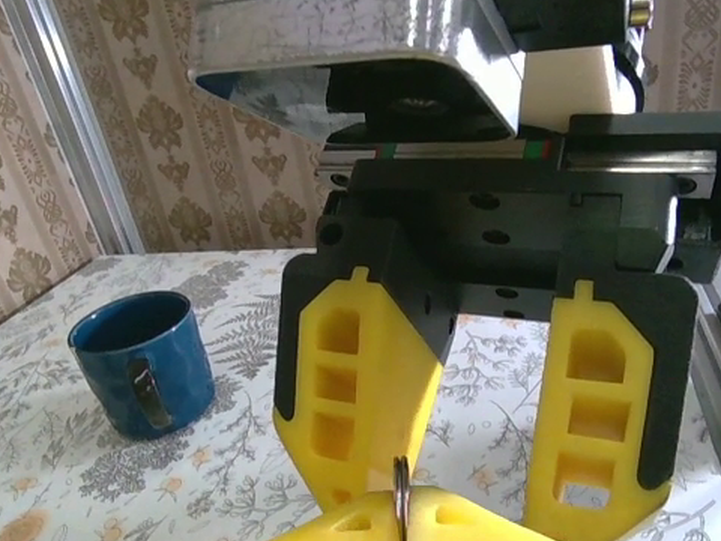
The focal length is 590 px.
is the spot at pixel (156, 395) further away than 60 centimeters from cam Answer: nope
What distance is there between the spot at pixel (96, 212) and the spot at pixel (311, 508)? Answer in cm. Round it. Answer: 63 centimeters
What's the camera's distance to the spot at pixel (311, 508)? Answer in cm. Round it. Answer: 36 centimeters
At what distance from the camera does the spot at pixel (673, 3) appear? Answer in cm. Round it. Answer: 57 centimeters
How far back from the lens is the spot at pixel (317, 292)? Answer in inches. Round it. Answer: 5 inches
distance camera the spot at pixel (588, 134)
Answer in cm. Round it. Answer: 12 centimeters
